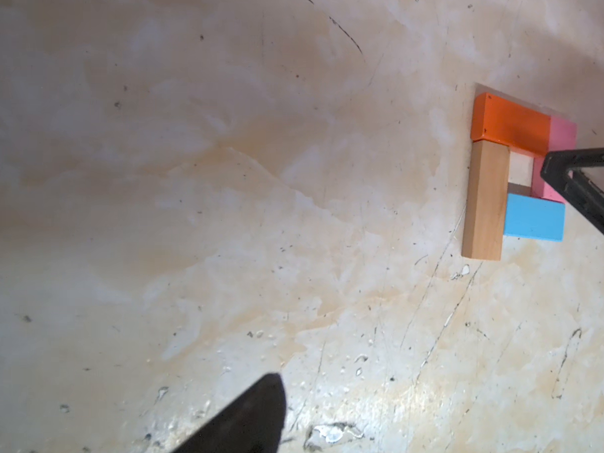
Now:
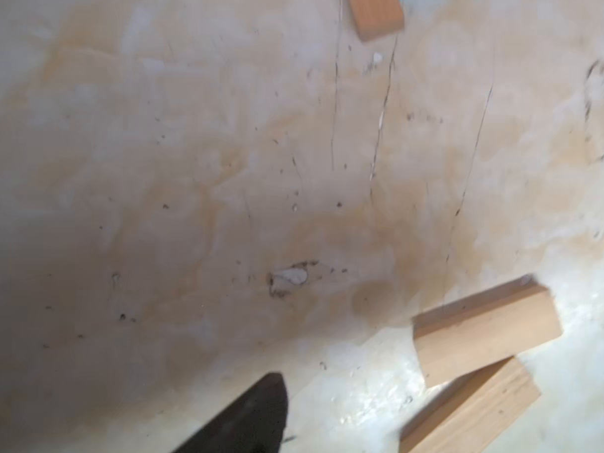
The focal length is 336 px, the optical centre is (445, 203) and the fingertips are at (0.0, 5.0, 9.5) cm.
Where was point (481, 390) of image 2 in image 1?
out of view
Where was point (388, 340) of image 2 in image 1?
out of view
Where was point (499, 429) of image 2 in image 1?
out of view
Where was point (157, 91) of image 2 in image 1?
[296, 223]
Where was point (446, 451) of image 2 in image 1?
out of view
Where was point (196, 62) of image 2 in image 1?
[340, 214]
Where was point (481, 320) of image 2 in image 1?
out of view
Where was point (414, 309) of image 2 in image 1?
out of view
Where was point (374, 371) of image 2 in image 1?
out of view
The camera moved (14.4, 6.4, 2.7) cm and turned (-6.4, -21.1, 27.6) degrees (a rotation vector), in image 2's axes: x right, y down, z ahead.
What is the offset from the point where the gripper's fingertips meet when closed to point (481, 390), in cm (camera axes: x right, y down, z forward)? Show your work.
In image 1: out of view, so can't triangulate
Depth by eye ≈ 17.0 cm
Right of the camera ≈ 1.8 cm
Down from the camera ≈ 8.9 cm
Offset = (right, down, depth) - fingertips = (1.8, 8.9, 17.0) - (0.0, 5.0, 9.5) = (1.8, 3.9, 7.5) cm
Between the fingers? no
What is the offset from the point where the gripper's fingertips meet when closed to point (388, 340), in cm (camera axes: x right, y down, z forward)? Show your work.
In image 1: out of view, so can't triangulate
Depth by eye ≈ 17.9 cm
Right of the camera ≈ -3.1 cm
Down from the camera ≈ 6.9 cm
Offset = (right, down, depth) - fingertips = (-3.1, 6.9, 17.9) - (0.0, 5.0, 9.5) = (-3.1, 1.9, 8.4) cm
Between the fingers? no
